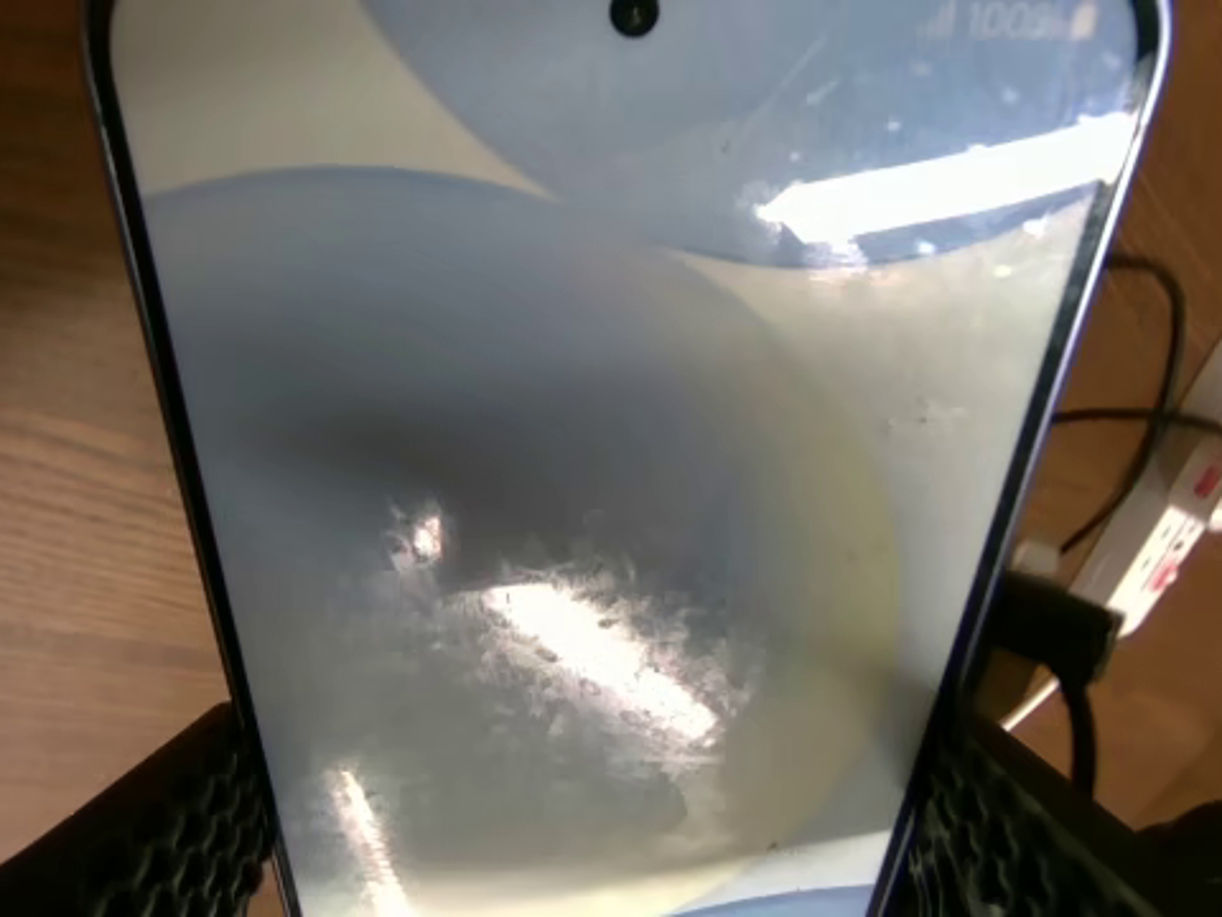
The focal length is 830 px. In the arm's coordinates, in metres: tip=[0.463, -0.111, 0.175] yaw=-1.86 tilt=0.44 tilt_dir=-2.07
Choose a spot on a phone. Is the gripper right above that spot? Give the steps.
Phone: pixel (617, 268)
Where the gripper would land: (557, 753)
Gap right in the image ≈ 0.003 m
Gap up in the image ≈ 0.058 m
Image right, in the arm's axes = (cos(yaw), sin(yaw)) = (cos(-1.86), sin(-1.86)) = (-0.285, -0.958)
Image up, in the arm's axes = (-sin(yaw), cos(yaw)) = (0.958, -0.285)
Move = gap right × image right + gap up × image up = 0.003 × (-0.285, -0.958) + 0.058 × (0.958, -0.285) = (0.055, -0.019) m
New position = tip + move = (0.463, -0.111) + (0.055, -0.019) = (0.518, -0.130) m
Length of the move = √(0.055² + (-0.019)²) = 0.058 m
Lined up (within 0.02 m)? 0.058 ≥ 0.02, so no
